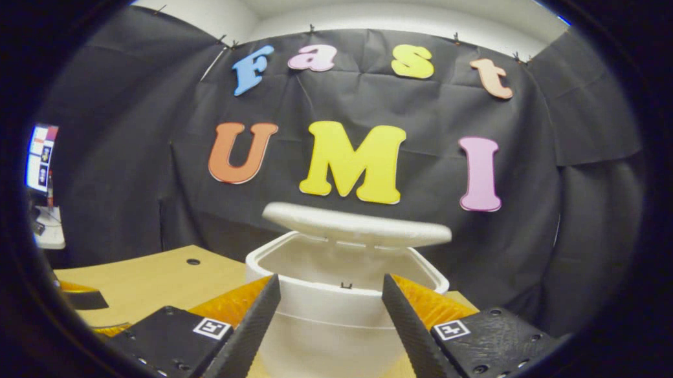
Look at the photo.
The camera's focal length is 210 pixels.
Point (x=375, y=307) or point (x=175, y=162): which one is farther away from the camera?
Point (x=175, y=162) sits farther back.
Judging by depth only, is the bin @ (x=332, y=333) nearer to the viewer than point (x=489, y=115)? True or false?
true
Estimate the distance between the camera and point (x=273, y=298). [cm]
12.4 centimeters.
Calculate the distance from the bin @ (x=332, y=333) to point (x=273, y=298). [cm]
The distance is about 6.9 centimeters.
